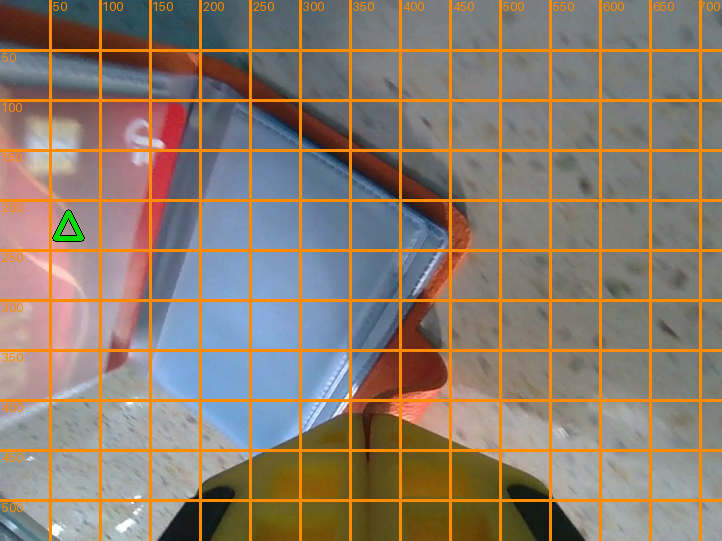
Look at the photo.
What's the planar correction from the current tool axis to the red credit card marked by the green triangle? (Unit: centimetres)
left: 6.7 cm, then up: 3.9 cm

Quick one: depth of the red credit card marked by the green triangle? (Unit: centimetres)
9.7 cm

